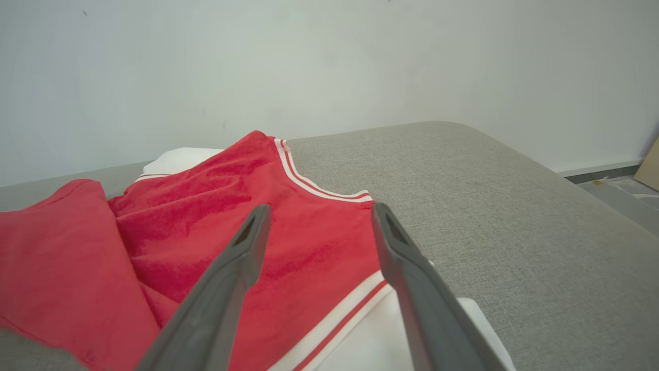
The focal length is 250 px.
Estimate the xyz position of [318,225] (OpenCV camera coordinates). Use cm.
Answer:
(-1.0, 1.8, 22.3)

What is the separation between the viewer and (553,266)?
0.184m

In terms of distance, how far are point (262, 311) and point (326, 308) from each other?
0.136 ft

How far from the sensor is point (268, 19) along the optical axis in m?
0.479

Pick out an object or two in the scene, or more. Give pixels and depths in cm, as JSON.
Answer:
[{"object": "striped collar", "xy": [309, 182], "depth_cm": 28.6}, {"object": "wall", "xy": [329, 62], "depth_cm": 53.1}]

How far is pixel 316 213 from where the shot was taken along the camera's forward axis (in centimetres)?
23.4

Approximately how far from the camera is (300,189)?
0.890ft

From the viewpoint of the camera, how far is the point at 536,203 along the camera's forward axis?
0.242 m

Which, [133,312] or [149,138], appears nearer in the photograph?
[133,312]

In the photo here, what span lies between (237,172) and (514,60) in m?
0.675

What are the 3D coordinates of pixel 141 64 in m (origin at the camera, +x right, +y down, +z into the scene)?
(-0.372, -0.280, 0.487)

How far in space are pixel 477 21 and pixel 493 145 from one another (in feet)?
1.136

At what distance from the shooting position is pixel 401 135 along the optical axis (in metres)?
0.407

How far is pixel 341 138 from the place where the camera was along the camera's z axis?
41.3 cm

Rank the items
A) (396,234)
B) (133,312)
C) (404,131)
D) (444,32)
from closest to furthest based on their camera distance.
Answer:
(396,234), (133,312), (404,131), (444,32)

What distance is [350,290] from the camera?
0.576 ft

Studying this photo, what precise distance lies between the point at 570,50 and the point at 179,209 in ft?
2.874

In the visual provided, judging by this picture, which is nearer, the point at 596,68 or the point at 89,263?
the point at 89,263
